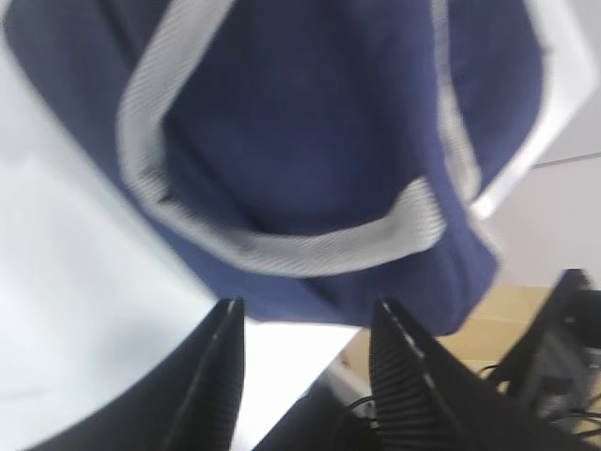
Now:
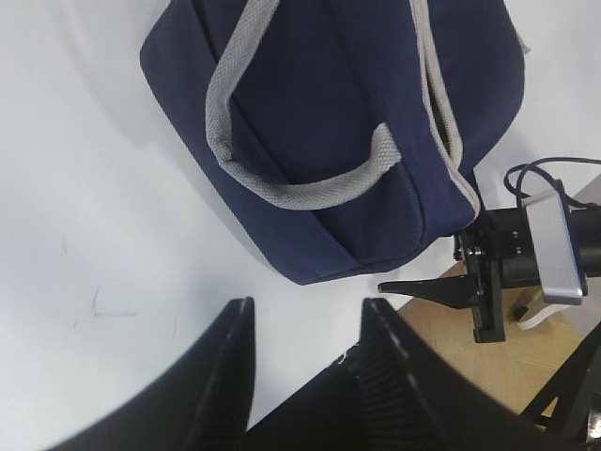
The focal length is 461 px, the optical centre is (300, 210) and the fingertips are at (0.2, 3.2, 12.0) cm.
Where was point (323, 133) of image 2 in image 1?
[311, 172]
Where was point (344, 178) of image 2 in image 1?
[345, 239]
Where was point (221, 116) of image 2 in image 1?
[148, 140]
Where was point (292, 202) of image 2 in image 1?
[267, 262]
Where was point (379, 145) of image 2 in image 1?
[414, 211]
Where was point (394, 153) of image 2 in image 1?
[436, 223]
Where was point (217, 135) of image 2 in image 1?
[144, 165]
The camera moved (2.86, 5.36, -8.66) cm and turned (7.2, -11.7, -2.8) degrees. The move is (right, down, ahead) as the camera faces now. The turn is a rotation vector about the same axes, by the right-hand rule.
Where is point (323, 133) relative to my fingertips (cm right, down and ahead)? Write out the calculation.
Match in image 1: (311, 172)
Lens distortion: small
Corrected for the turn = (311, 172) rotated by (-7.2, 11.7, 2.8) degrees = (407, 233)
Parallax in y = 233 - 133 = 100 px
Pixels from centre = 233 - 210 = 23 px
Depth = (focal length · move down - pixels from centre · move ahead) / parallax = (461 · 5.36 - 23 · (-8.66)) / 100 = (2470.96 - (-199.18)) / 100 = 2670.14 / 100 = 26.7 cm
Right of the camera = (x - centre x) · depth / focal length = (323 - 300) · 26.7 / 461 = 1.3 cm
Down from the camera = (y - centre y) · depth / focal length = (133 - 210) · 26.7 / 461 = -4.5 cm
Offset = (right, down, depth) - fingertips = (1.3, -4.5, 26.7) - (0.2, 3.2, 12.0) = (1.1, -7.7, 14.7) cm
Is that point where the fingertips would close? no
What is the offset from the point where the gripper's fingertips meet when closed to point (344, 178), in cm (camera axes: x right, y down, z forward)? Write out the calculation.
Match in image 1: (345, 239)
Lens distortion: small
Corrected for the turn = (345, 239) rotated by (-7.2, 11.7, 2.8) degrees = (442, 305)
Parallax in y = 305 - 178 = 127 px
Pixels from centre = 305 - 210 = 95 px
Depth = (focal length · move down - pixels from centre · move ahead) / parallax = (461 · 5.36 - 95 · (-8.66)) / 127 = (2470.96 - (-822.7)) / 127 = 3293.66 / 127 = 25.9 cm
Right of the camera = (x - centre x) · depth / focal length = (344 - 300) · 25.9 / 461 = 2.5 cm
Down from the camera = (y - centre y) · depth / focal length = (178 - 210) · 25.9 / 461 = -1.8 cm
Offset = (right, down, depth) - fingertips = (2.5, -1.8, 25.9) - (0.2, 3.2, 12.0) = (2.3, -5.0, 13.9) cm
Is that point where the fingertips would close? no
